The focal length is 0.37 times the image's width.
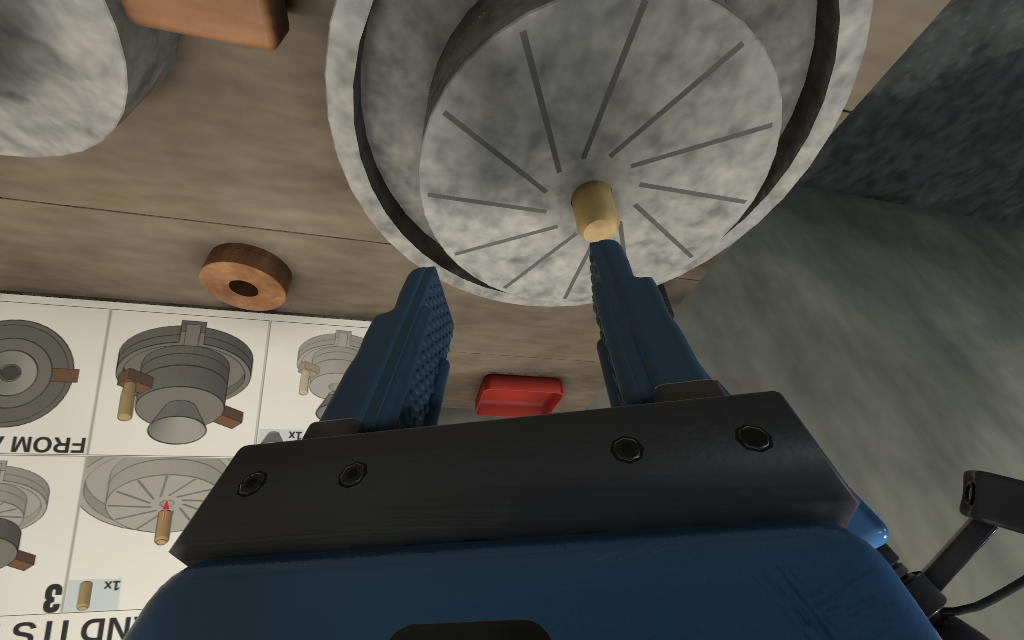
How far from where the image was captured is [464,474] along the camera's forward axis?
0.061m

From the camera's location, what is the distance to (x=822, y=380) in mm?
827

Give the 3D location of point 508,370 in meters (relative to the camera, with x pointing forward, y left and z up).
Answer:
(0.525, 0.005, -0.066)

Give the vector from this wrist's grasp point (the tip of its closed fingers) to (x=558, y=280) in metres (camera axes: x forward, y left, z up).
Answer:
(0.099, -0.027, 0.012)

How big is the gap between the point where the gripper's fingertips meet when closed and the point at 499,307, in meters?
0.260

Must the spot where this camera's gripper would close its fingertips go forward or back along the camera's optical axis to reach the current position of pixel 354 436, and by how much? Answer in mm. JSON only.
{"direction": "back", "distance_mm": 82}

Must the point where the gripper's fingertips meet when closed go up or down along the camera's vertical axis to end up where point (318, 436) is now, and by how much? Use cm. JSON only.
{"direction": "down", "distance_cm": 3.7}

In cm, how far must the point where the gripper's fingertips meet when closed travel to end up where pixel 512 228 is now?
7.2

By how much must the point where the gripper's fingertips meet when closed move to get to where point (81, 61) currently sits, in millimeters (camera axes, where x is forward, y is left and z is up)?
(16, 183, 96)

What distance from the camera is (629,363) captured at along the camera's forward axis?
89mm

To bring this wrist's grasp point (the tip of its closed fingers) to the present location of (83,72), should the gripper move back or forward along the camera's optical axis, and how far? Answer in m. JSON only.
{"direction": "forward", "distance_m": 0.019}

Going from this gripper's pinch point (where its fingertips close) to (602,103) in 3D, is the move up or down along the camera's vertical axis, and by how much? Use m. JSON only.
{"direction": "up", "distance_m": 0.075}

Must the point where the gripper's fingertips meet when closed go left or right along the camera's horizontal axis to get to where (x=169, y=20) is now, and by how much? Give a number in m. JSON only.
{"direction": "left", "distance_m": 0.143}

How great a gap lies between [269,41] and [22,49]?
96 mm

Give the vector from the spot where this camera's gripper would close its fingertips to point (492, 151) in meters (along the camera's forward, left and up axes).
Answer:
(0.025, 0.011, 0.062)

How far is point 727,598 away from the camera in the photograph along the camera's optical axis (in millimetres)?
42

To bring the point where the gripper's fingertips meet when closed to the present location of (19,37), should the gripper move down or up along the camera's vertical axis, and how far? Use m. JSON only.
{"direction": "up", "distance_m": 0.100}

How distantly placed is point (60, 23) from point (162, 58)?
0.044 m

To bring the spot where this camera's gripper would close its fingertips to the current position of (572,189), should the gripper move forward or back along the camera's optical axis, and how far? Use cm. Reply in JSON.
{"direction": "forward", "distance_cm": 4.3}

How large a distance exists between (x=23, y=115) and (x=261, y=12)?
0.128 m
